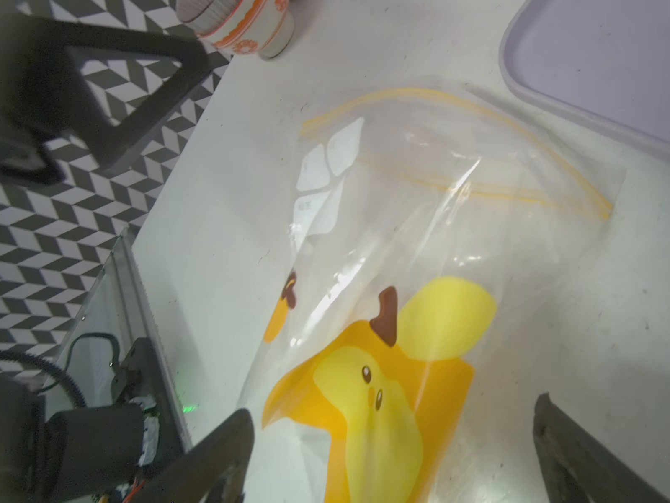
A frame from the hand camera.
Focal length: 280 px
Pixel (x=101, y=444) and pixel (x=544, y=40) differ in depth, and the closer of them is pixel (x=544, y=40).
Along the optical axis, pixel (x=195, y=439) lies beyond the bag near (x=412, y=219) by 0.081 metres.
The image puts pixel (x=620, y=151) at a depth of 0.115 metres.
